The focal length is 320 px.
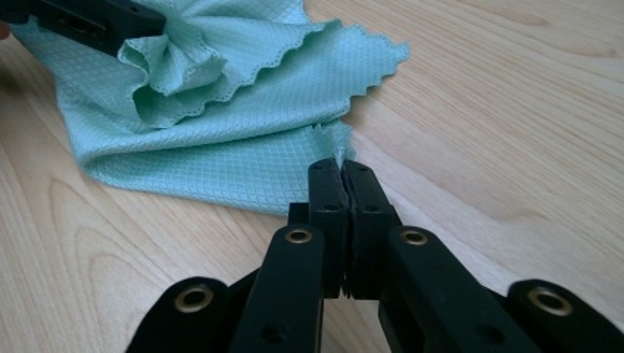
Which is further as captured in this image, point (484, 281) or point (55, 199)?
point (55, 199)

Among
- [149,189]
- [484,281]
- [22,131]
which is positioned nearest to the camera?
[484,281]

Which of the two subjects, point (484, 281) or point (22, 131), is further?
point (22, 131)

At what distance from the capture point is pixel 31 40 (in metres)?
0.132

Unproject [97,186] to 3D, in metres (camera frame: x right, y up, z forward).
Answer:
(-0.092, -0.004, 0.137)

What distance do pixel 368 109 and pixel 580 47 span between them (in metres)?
0.107

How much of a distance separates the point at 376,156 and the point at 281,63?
64 mm

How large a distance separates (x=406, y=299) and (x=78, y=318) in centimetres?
11.6

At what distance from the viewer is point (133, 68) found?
0.129 metres

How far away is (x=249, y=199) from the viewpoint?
0.109 m

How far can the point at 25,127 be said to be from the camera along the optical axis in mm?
157

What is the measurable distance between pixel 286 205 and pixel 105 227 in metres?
0.080

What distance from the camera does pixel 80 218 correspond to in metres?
0.131

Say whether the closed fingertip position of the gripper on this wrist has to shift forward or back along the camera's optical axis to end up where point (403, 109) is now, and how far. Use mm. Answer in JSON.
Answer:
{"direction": "forward", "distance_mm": 30}

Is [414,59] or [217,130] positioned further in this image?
[414,59]

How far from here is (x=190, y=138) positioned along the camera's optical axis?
0.117m

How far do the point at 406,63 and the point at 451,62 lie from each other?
0.069 feet

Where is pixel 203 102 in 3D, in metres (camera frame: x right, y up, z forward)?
(-0.045, 0.031, 0.135)

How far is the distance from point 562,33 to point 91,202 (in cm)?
23.2

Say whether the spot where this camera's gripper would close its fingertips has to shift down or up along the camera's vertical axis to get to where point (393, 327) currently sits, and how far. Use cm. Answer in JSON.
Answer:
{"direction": "down", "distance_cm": 2.7}

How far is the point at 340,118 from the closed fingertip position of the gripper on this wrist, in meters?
0.038

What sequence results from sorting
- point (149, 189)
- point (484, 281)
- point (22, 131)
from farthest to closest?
point (22, 131)
point (149, 189)
point (484, 281)

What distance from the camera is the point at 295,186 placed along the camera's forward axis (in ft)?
0.348

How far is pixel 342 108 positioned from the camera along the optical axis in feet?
0.410

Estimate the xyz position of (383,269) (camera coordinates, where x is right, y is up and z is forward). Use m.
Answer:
(0.017, -0.022, 0.076)

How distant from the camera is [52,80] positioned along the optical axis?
0.171 metres

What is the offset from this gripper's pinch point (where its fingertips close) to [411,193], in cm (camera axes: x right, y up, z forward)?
(3.0, 0.0, 1.1)
